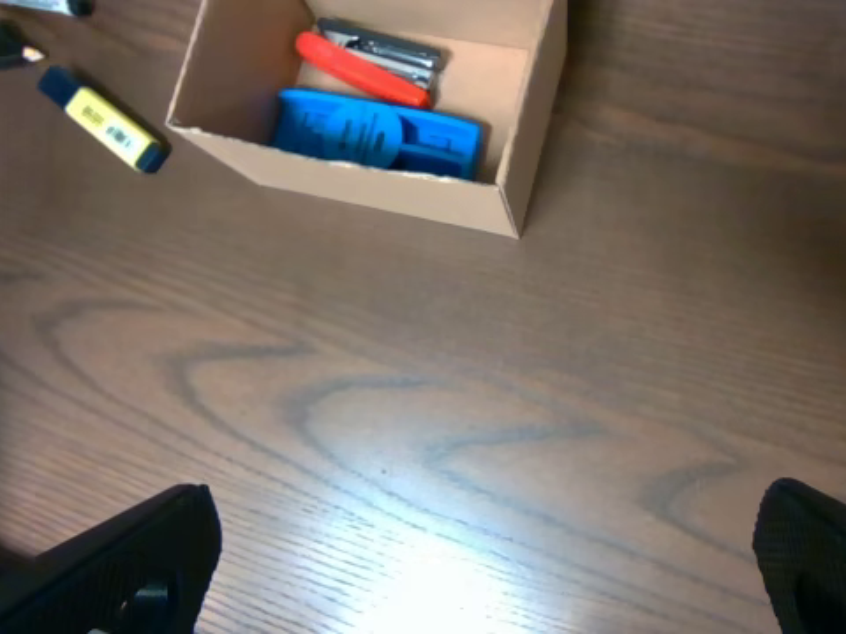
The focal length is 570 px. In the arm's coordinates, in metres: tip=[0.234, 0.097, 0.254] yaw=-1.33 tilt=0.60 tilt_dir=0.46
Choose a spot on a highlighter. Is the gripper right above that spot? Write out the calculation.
Highlighter: at (136, 147)
Where the gripper would land: (545, 435)
Offset right in the image ≈ -0.288 m
Offset up in the image ≈ 0.199 m
Image right, in the arm's axes = (cos(yaw), sin(yaw)) = (cos(-1.33), sin(-1.33)) = (0.238, -0.971)
Image up, in the arm's axes = (-sin(yaw), cos(yaw)) = (0.971, 0.238)
Move = offset right * image right + offset up * image up = -0.288 * (0.238, -0.971) + 0.199 * (0.971, 0.238) = (0.125, 0.327) m
Goal = tip + move = (0.234, 0.097) + (0.125, 0.327) = (0.359, 0.424) m
Distance to move = sqrt(0.125^2 + 0.327^2) = 0.350 m
Lined up (within 0.02 m)? 0.350 >= 0.02, so no
